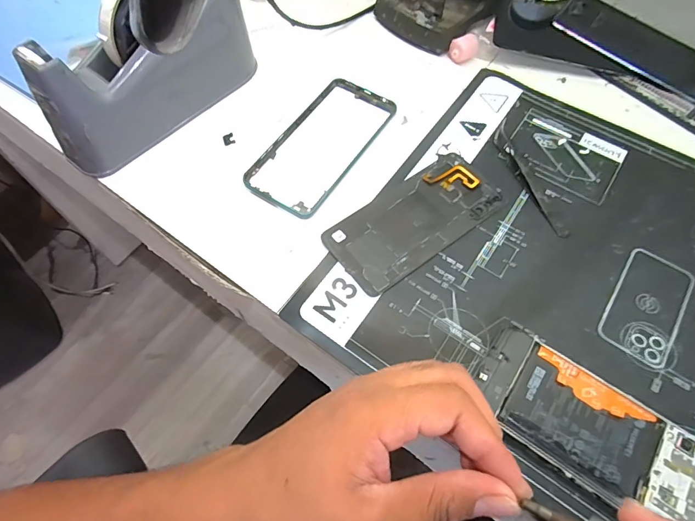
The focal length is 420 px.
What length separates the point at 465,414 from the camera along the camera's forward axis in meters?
0.193

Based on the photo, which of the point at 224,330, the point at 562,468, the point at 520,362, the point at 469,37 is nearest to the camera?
the point at 562,468

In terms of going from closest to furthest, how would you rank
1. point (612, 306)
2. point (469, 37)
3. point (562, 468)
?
1. point (562, 468)
2. point (612, 306)
3. point (469, 37)

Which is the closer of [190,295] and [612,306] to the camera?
[612,306]

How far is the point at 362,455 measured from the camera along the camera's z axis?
18.6 cm

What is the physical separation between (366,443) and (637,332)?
24.3cm

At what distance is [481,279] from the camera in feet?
1.090

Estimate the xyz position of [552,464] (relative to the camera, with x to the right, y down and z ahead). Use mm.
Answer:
(124, 125, 266)

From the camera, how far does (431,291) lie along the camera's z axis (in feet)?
1.062

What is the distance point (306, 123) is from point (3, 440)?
3.741 ft

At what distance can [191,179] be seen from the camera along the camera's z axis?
36.0 centimetres

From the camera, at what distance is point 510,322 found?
1.029 ft

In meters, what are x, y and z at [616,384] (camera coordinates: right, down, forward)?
(0.184, 0.085, 0.303)

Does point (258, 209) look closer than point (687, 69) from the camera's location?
Yes

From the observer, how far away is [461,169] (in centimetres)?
37.6

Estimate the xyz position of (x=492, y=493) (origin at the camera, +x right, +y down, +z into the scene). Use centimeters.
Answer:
(6.2, 10.1, 18.7)

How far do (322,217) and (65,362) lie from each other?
105.3cm

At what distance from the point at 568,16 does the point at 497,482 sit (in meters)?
0.476

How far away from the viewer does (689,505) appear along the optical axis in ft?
0.865

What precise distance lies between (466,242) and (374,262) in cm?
7.9

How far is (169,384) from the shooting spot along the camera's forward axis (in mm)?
1037

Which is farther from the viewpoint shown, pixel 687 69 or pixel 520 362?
pixel 687 69

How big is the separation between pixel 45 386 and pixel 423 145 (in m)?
1.150
